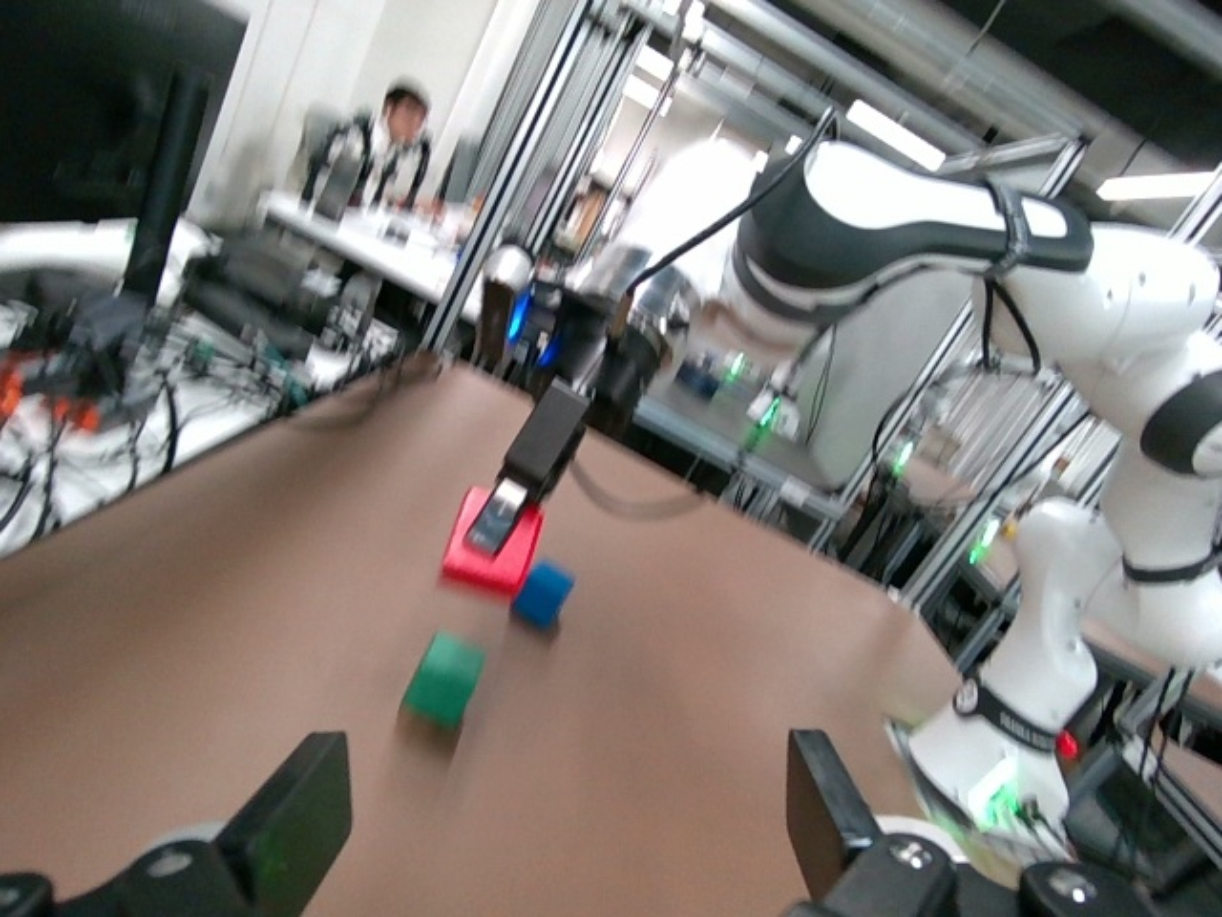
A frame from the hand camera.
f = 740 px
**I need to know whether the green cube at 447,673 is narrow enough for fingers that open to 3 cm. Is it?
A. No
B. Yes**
A.

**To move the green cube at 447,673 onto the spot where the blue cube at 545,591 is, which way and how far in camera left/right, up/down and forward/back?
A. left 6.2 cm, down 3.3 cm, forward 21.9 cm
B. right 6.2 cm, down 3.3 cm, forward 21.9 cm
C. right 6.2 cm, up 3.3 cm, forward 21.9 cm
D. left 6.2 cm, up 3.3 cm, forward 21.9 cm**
C.

